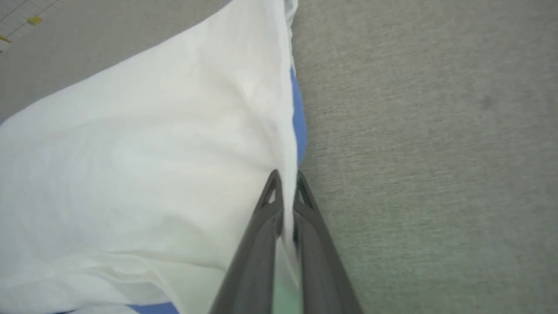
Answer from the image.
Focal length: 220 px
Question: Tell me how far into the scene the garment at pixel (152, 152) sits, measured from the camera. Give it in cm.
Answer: 14.7 cm

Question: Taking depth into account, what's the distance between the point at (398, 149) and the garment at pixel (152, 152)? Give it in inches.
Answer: 6.0 in

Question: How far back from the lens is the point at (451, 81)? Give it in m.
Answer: 0.106 m

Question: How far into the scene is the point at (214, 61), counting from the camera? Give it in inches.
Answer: 5.7 in

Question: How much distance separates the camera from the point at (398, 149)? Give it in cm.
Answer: 11.1 cm

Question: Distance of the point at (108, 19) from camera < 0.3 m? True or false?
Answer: True

